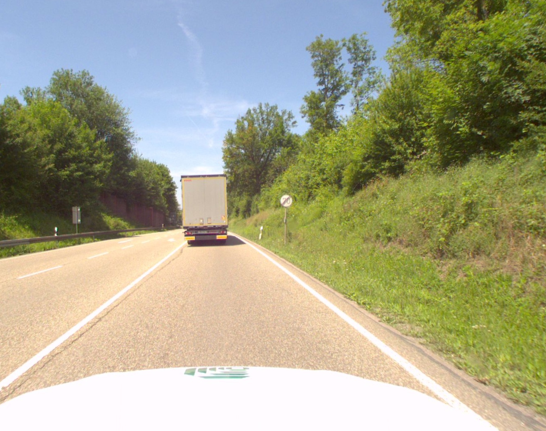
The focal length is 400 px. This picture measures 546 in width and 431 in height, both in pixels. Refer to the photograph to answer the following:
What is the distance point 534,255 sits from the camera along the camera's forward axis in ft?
23.4

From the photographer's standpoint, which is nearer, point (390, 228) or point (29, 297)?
point (29, 297)

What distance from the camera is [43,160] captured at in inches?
1103

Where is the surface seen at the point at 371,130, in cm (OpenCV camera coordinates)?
(392, -351, 1760)

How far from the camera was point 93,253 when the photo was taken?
19.3 m

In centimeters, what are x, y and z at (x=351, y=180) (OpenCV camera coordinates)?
(358, -166, 2006)

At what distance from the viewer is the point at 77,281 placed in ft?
32.1

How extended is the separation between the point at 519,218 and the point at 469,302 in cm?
211

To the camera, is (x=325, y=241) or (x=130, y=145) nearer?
(x=325, y=241)

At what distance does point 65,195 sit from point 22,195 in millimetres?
6152

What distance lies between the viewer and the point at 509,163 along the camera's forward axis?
9828 millimetres

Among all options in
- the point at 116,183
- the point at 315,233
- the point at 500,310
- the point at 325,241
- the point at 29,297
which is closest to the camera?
the point at 500,310

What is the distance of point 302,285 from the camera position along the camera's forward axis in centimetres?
908

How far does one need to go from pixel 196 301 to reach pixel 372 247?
6.27m

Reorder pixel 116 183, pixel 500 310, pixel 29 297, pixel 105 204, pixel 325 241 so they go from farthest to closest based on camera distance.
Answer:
pixel 116 183
pixel 105 204
pixel 325 241
pixel 29 297
pixel 500 310

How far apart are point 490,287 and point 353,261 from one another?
4.25 metres

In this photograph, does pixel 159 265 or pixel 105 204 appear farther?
pixel 105 204

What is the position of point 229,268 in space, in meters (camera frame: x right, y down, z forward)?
(-1.43, 1.60, 12.26)

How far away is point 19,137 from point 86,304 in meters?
22.6

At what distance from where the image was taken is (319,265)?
12.1m

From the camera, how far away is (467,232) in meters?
8.91

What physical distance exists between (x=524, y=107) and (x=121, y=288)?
33.9ft

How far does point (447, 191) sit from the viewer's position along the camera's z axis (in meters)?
9.70
